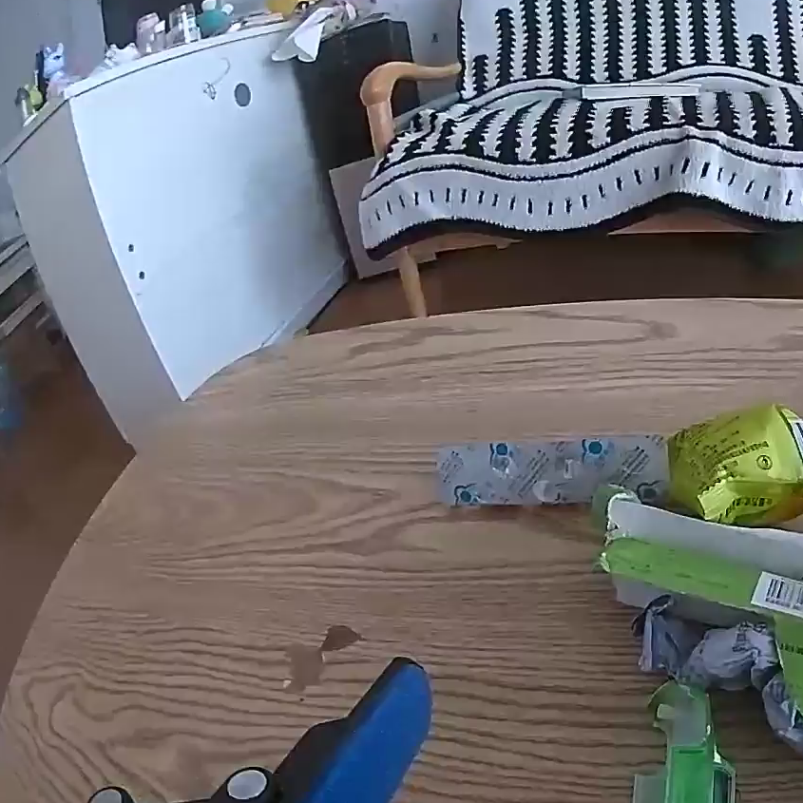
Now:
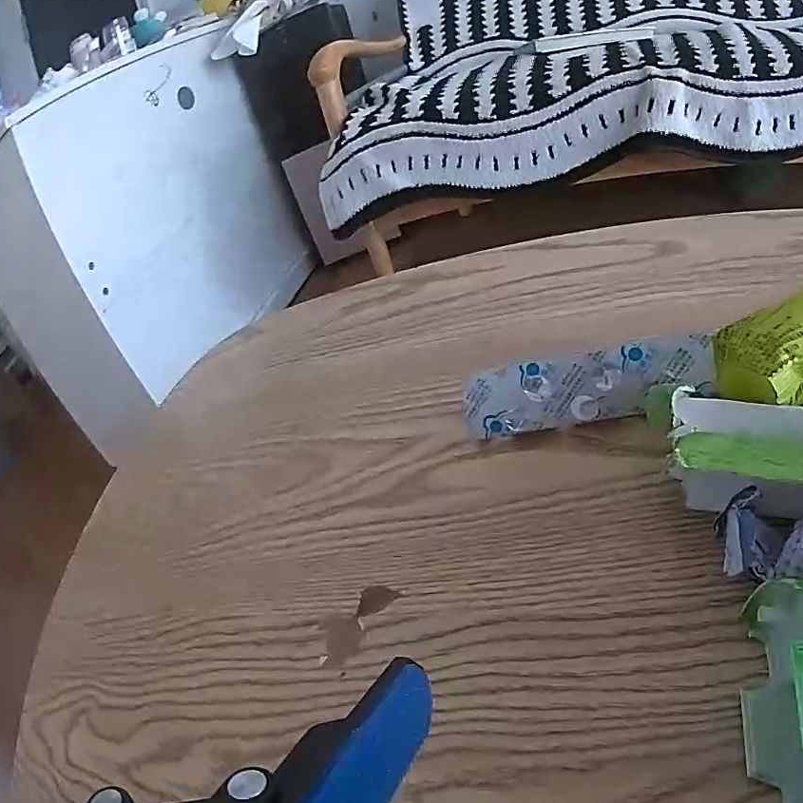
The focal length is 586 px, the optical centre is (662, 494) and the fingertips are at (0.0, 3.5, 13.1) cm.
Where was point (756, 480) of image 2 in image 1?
[669, 592]
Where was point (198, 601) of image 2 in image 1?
[182, 609]
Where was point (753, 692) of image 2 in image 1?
[645, 777]
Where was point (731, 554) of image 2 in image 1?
[645, 651]
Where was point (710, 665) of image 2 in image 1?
[612, 746]
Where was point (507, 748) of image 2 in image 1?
[427, 788]
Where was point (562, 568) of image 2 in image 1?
[499, 638]
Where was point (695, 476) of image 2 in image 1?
[618, 579]
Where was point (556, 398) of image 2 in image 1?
[520, 479]
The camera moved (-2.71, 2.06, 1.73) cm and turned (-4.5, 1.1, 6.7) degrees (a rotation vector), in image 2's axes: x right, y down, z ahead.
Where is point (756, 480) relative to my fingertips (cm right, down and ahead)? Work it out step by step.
Same point in image 1: (669, 592)
Lens distortion: small
Without the rotation = (669, 592) rotated by (4.5, -1.1, -6.7) degrees = (666, 544)
Parallax in x = 666 - 756 = -90 px
Pixels from centre = 666 - 662 = 4 px
Depth = (focal length * move right - pixels from centre * move ahead) / parallax = (586 * (-2.71) - 4 * 1.73) / (-90) = (-1588.06 - 6.92) / (-90) = -1594.98 / (-90) = 17.7 cm
Right of the camera = (x - centre x) * depth / focal length = (756 - 662) * 17.7 / 586 = 2.8 cm
Down from the camera = (y - centre y) * depth / focal length = (480 - 494) * 17.7 / 586 = -0.4 cm
From the fingertips = (right, down, depth) - fingertips = (2.8, -0.4, 17.7) - (0.0, 3.5, 13.1) = (2.8, -3.9, 4.6) cm
Between the fingers? no
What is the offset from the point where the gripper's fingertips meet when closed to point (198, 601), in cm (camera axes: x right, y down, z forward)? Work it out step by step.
Same point in image 1: (182, 609)
Lens distortion: too large to triangulate
Depth by eye ~ 21.9 cm
Right of the camera ~ -23.0 cm
Down from the camera ~ 5.3 cm
From the fingertips = (right, down, depth) - fingertips = (-23.0, 5.3, 21.9) - (0.0, 3.5, 13.1) = (-23.0, 1.8, 8.8) cm
Between the fingers? no
